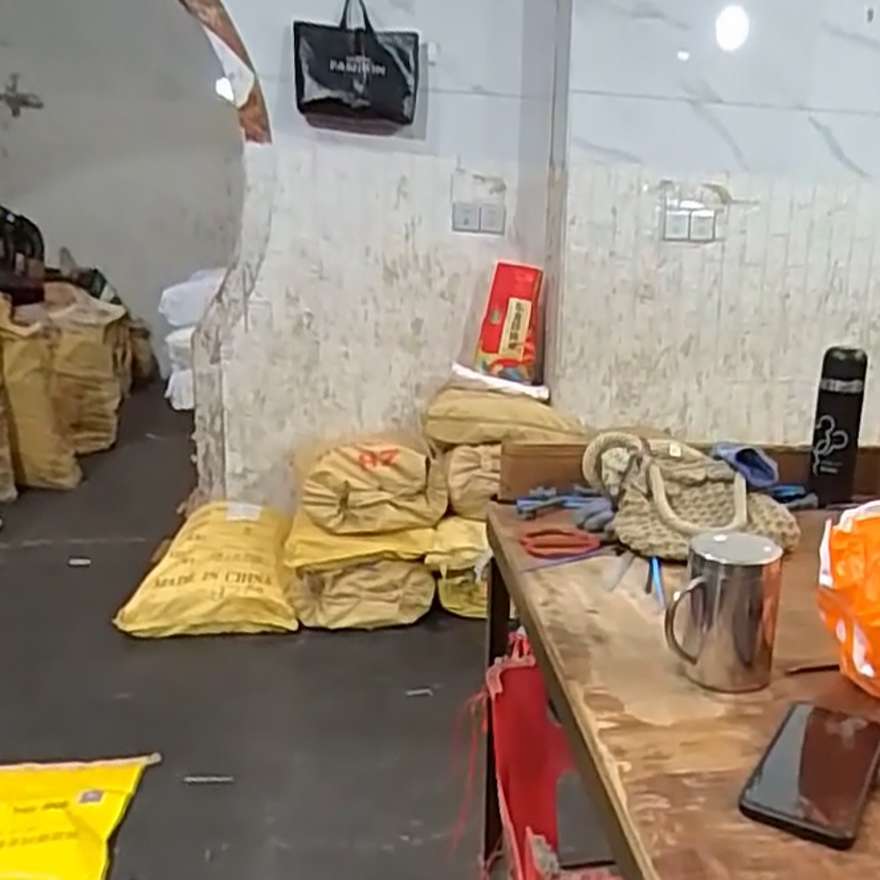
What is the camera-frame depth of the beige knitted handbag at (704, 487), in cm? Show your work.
Edges: (588, 484), (793, 515)
True span across the view ≈ 26.6 cm
Span in the image = sqrt((793 - 588)^2 + (515 - 484)^2) = 207 px
Focal length ≈ 870 px
Distance = focal length * true span / span in the image = 870 * 26.6 / 207 = 111.8 cm
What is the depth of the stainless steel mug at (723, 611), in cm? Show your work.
Edges: (723, 532), (723, 692)
True span across the view ≈ 14.2 cm
Span in the image = 692 - 532 = 160 px
Distance = focal length * true span / span in the image = 870 * 14.2 / 160 = 77.2 cm
